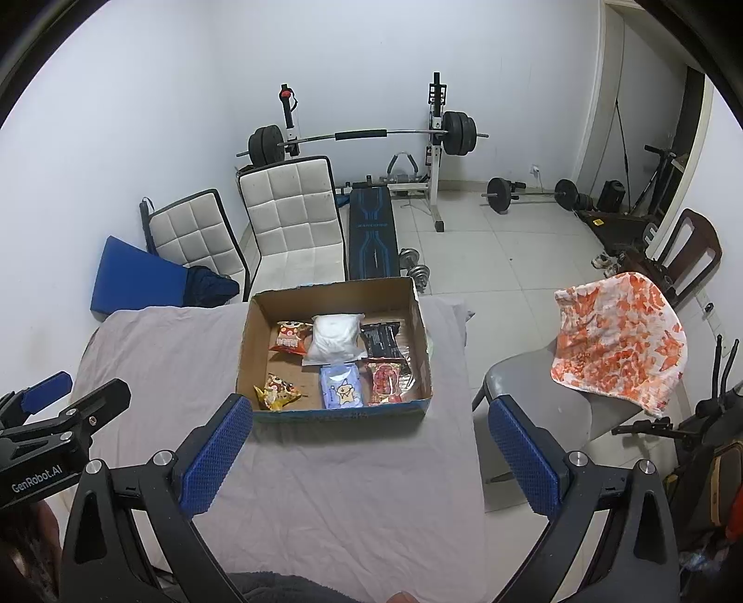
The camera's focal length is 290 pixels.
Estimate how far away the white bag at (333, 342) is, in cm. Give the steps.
True size ~ 10.1 cm
Edges: (331, 314), (335, 363)
Size in pixels = sqrt((335 - 331)**2 + (363 - 314)**2) = 49 px
Distance = focal length * true size / size in pixels = 290 * 10.1 / 49 = 59.8 cm
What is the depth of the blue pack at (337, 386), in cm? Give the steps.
True size ~ 7.7 cm
Edges: (320, 388), (361, 384)
Size in pixels = sqrt((361 - 320)**2 + (388 - 384)**2) = 41 px
Distance = focal length * true size / size in pixels = 290 * 7.7 / 41 = 54.5 cm
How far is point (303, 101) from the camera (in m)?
1.591
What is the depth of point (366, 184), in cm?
202.7
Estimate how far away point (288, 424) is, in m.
0.515
